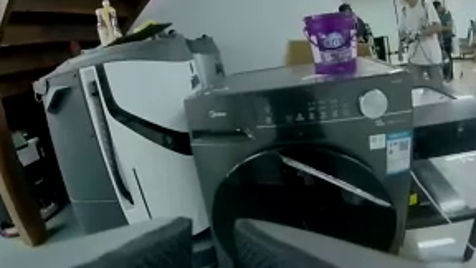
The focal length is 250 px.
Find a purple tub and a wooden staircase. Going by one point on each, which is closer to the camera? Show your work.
Purple tub: at (329, 42), depth ≈ 70.0 cm
Wooden staircase: at (23, 5), depth ≈ 121.4 cm
Compare the depths: 70.0 < 121.4
Answer: purple tub
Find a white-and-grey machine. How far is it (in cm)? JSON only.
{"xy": [108, 129], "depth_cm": 92.4}
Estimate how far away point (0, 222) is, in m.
1.42
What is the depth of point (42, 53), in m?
1.73
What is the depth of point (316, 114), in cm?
56.9
